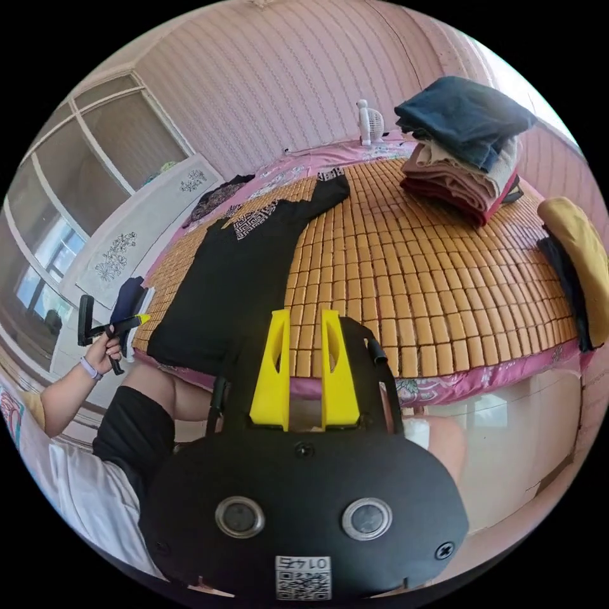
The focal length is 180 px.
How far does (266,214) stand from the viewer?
56.7cm

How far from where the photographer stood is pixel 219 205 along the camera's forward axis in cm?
105.7

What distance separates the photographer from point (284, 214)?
1.661ft

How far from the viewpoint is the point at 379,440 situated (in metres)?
0.045

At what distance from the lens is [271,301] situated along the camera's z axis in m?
0.334

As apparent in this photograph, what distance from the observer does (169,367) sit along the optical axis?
0.412 meters

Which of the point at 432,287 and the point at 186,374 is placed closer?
the point at 432,287

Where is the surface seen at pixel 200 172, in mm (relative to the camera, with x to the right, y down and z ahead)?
(-1117, -1472, 1347)

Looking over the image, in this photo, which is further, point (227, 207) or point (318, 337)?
point (227, 207)

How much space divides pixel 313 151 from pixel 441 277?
4.769 feet

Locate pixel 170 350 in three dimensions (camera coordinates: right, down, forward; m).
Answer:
(-0.366, 0.103, 0.393)

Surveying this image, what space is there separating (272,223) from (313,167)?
58.5cm

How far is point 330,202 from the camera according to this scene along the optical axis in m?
0.448

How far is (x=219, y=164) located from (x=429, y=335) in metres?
2.378

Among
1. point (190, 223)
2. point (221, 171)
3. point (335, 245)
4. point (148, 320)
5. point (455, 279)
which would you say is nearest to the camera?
point (455, 279)

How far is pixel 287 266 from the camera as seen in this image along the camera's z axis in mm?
371

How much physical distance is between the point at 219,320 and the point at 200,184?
1870 mm

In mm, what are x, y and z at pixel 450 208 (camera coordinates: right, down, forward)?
(338, -243, 293)

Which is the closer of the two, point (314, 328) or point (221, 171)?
point (314, 328)

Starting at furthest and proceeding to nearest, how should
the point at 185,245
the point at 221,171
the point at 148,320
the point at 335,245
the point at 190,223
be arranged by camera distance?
the point at 221,171 → the point at 190,223 → the point at 185,245 → the point at 148,320 → the point at 335,245

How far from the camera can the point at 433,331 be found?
20.4cm

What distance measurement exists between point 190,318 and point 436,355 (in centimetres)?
52.5

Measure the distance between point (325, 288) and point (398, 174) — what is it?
54.1cm
